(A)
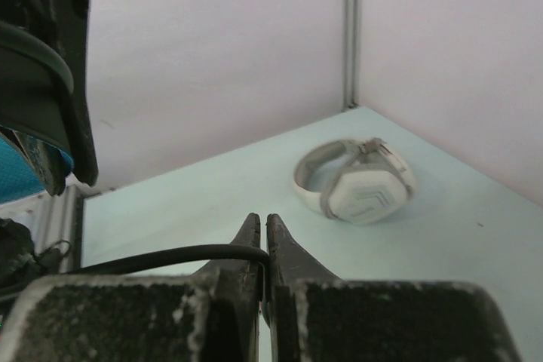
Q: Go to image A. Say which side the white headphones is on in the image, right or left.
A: right
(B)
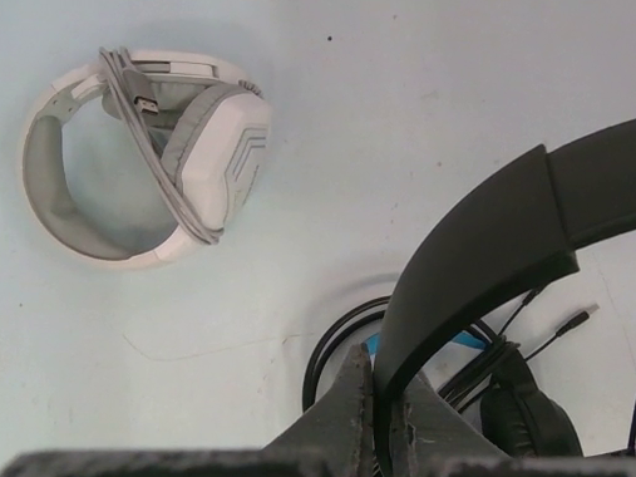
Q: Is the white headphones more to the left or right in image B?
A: left
